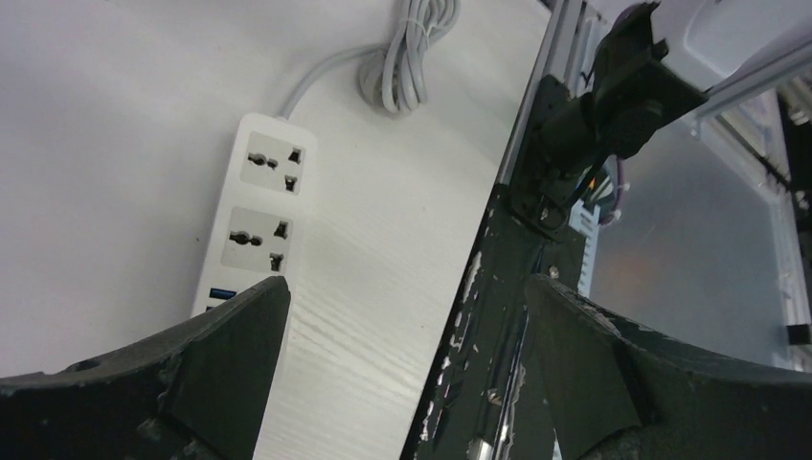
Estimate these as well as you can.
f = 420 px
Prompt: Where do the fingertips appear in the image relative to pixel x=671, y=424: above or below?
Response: Above.

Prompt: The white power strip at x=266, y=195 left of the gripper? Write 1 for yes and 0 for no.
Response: 1

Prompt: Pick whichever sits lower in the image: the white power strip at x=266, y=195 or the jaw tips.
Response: The jaw tips.

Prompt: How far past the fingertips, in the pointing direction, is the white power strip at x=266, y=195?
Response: 86 mm.

